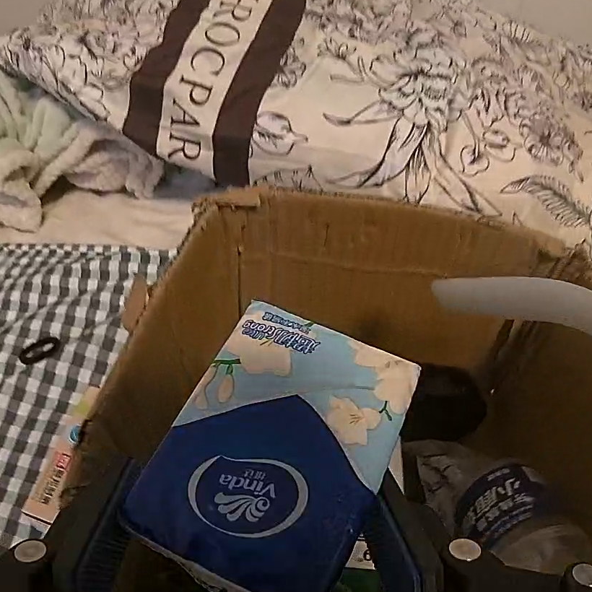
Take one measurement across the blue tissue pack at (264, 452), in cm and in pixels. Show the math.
Physical size ≈ 4.9 cm
Opposite edges: (181, 411), (371, 506)
Apparent size = sqrt((371 - 181)^2 + (506 - 411)^2) = 212 px
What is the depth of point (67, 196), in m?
0.540
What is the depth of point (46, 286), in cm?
39.3
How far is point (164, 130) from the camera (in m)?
0.393
